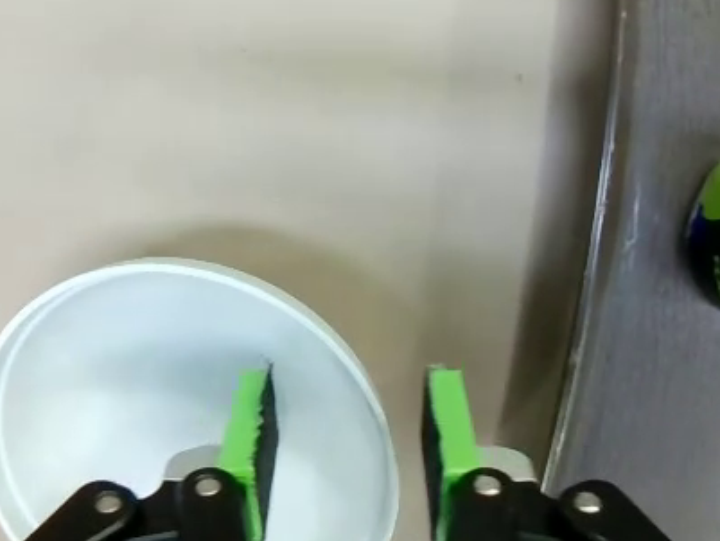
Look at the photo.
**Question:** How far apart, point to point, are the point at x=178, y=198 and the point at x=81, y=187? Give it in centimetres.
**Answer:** Just about 3.1 centimetres.

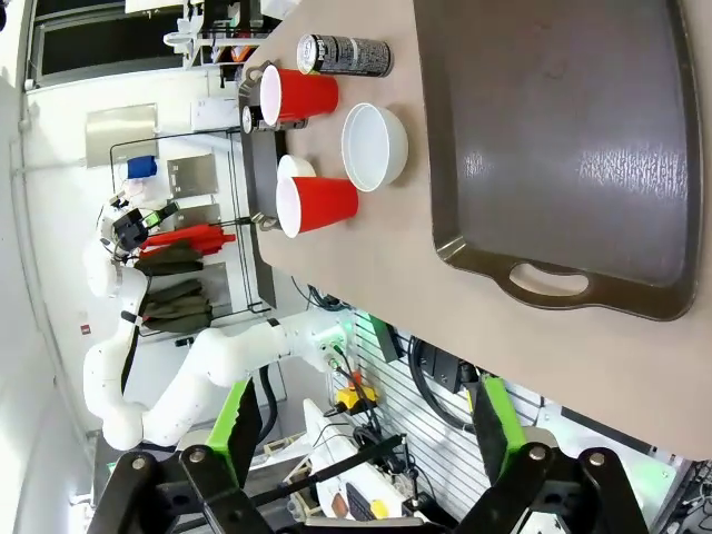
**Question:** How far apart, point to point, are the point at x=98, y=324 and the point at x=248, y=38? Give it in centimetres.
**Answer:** Just about 297.4 centimetres.

